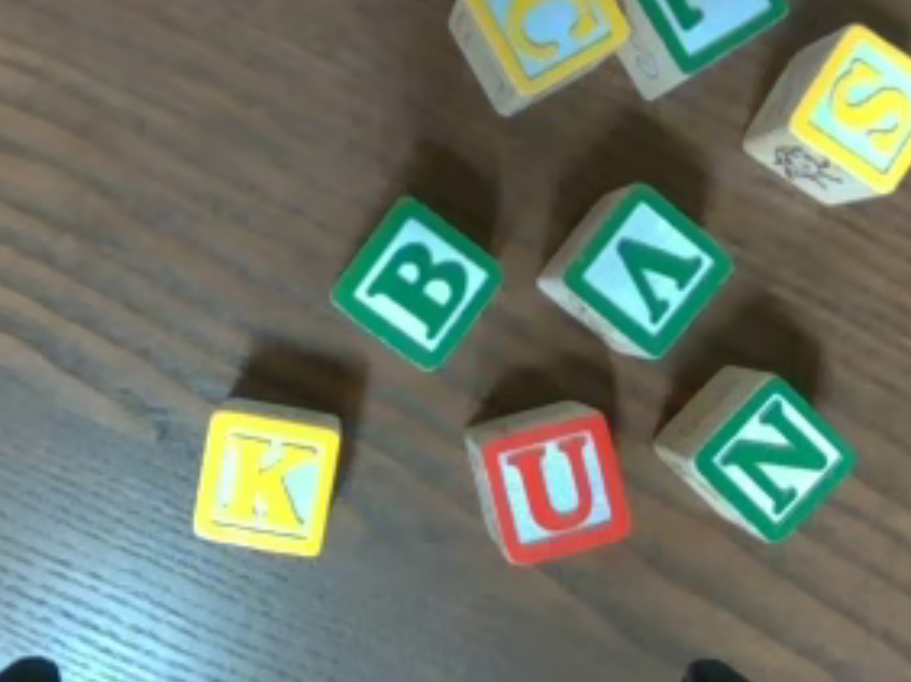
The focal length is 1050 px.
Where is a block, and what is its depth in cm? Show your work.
Pixel: (634, 273)
Endpoints: (590, 327), (683, 215)
Span in pixels = sqrt((683 - 590)^2 + (327 - 215)^2) = 146 px
Real span: about 3.3 cm
Depth = focal length * real span / span in pixels = 1050 * 3.3 / 146 = 23.7 cm
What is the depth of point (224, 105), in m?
0.267
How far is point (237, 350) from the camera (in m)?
0.270
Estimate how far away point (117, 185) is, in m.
0.267
